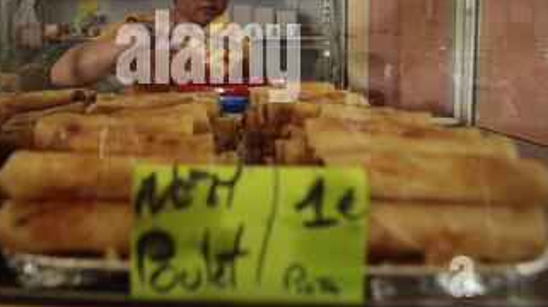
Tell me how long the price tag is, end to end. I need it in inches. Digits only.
4.1
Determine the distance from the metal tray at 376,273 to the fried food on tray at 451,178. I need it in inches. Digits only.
2.2
